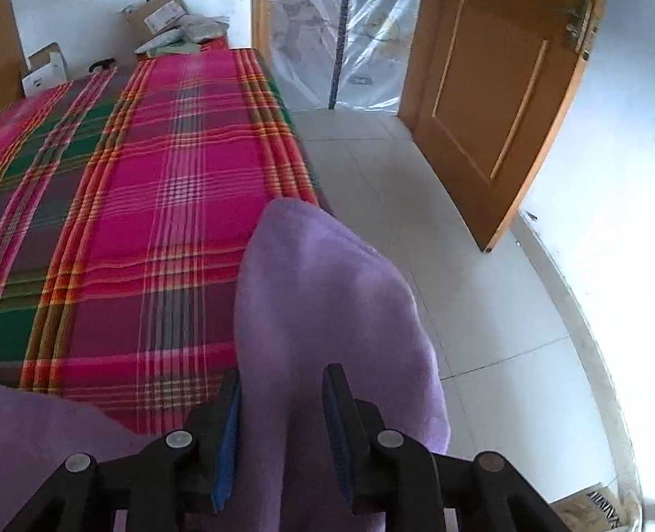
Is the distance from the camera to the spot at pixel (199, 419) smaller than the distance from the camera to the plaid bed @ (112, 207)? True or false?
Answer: true
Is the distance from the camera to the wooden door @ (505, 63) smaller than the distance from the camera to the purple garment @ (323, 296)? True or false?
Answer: false
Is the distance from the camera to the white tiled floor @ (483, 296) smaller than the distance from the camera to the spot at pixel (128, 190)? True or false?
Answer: false
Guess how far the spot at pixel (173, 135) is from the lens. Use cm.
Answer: 25.3 cm
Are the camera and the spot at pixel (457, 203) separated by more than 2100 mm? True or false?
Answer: false
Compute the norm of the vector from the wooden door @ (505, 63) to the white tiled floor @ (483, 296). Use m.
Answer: 0.832 m
